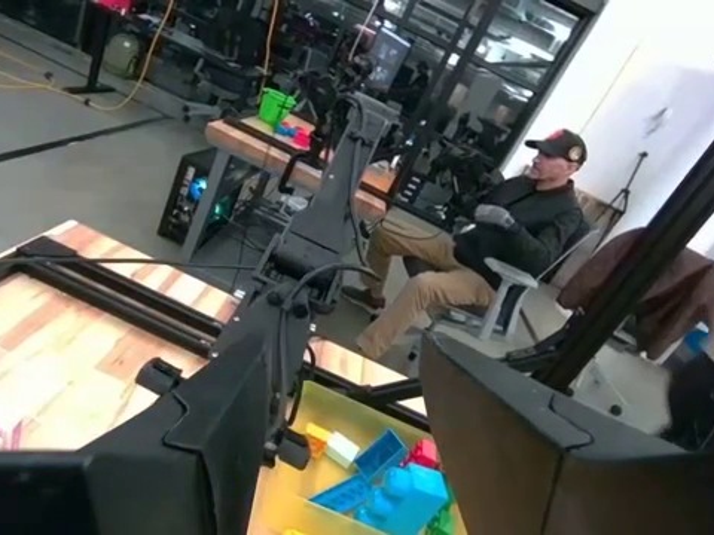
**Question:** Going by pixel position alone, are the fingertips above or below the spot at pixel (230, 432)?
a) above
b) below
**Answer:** a

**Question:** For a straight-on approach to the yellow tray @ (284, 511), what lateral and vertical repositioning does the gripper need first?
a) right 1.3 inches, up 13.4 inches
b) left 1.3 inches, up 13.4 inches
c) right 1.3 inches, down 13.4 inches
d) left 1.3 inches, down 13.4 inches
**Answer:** d

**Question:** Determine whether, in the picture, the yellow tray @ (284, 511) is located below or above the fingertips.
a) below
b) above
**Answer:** a

